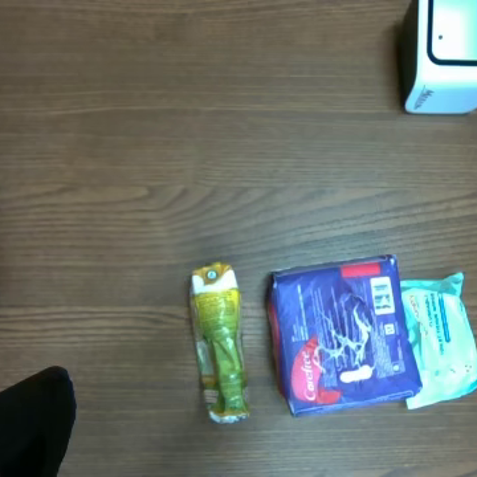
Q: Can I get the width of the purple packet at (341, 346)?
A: approx. 0.119 m
